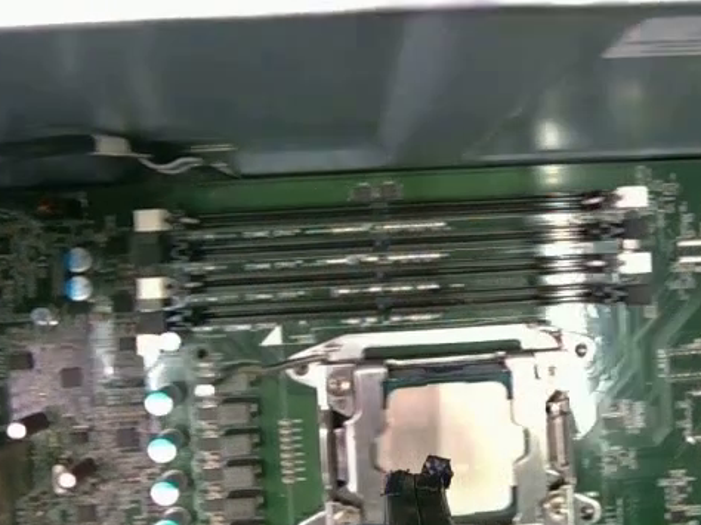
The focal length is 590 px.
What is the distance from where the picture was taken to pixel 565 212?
19.3cm

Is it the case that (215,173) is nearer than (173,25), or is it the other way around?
(173,25)

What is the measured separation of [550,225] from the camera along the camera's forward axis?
7.62 inches

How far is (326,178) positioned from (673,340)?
13.2cm

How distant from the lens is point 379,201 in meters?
0.195

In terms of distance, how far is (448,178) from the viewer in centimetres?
19.4

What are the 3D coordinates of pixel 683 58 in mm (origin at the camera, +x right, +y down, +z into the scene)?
(56, -34, 96)

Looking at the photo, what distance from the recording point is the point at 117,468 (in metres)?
0.197

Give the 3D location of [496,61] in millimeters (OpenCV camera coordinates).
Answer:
(24, -33, 95)

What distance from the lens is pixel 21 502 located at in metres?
0.196

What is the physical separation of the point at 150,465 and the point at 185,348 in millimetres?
41

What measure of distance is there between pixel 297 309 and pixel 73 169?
7.9 centimetres

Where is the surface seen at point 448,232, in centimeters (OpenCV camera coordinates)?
(3.3, -1.0, 19.4)

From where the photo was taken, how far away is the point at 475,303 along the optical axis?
195 mm

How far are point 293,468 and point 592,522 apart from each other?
4.12 inches

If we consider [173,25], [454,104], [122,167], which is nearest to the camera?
[173,25]

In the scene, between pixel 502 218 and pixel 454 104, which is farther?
pixel 502 218

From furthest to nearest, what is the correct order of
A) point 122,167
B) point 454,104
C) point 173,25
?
point 122,167 → point 454,104 → point 173,25

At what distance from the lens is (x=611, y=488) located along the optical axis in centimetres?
19.7

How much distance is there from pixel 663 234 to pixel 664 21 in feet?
0.446

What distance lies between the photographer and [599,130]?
15.6cm

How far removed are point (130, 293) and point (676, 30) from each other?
171mm
